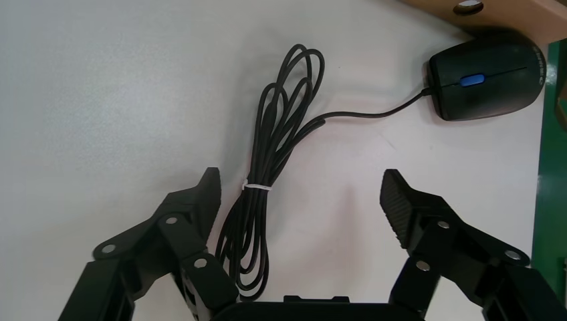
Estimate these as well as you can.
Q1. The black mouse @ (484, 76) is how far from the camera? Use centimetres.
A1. 20 cm.

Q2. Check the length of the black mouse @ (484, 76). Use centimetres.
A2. 8 cm.

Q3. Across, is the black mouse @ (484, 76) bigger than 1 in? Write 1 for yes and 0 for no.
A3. 1

